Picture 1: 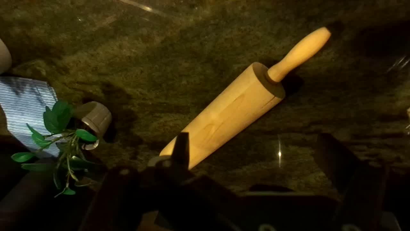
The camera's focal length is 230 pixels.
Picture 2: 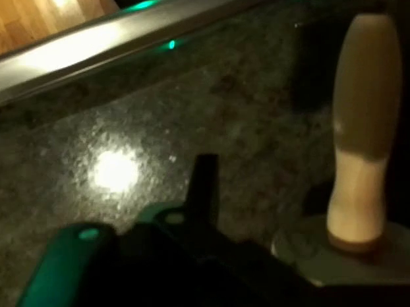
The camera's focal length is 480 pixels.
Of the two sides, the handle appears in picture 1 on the right.
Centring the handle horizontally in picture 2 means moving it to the left.
